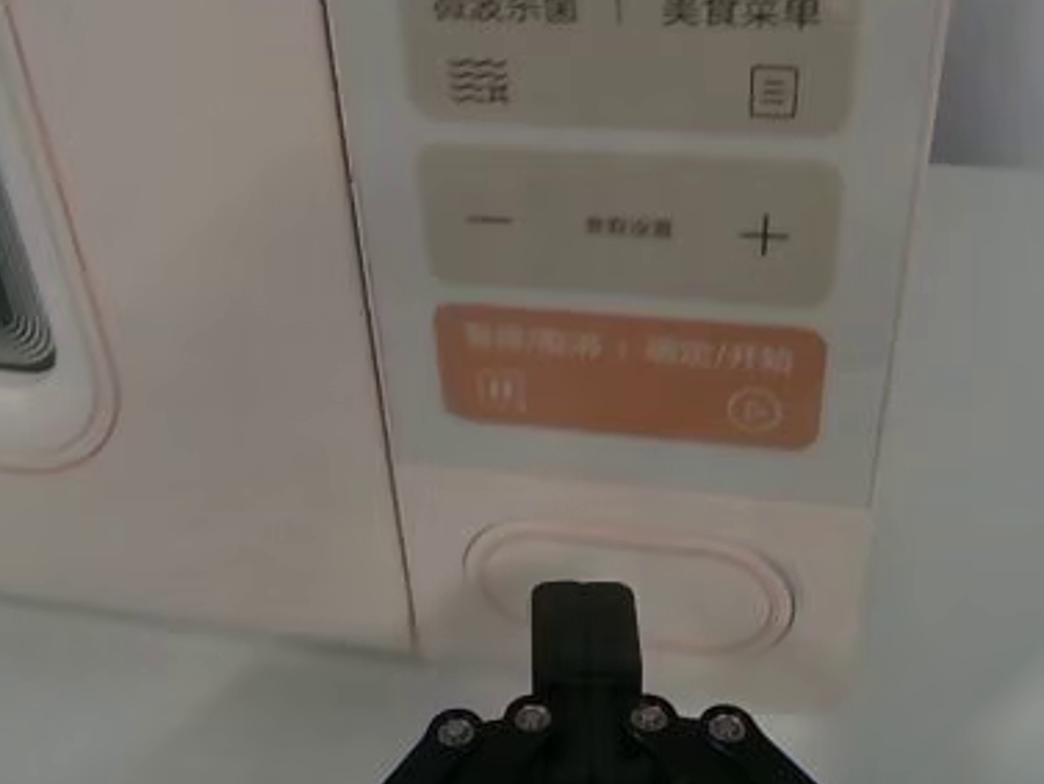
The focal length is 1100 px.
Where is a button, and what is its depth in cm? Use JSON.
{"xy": [715, 599], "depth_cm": 18.6}
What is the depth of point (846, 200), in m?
0.144
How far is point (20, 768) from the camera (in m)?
0.211
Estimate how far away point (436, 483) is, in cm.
18.6
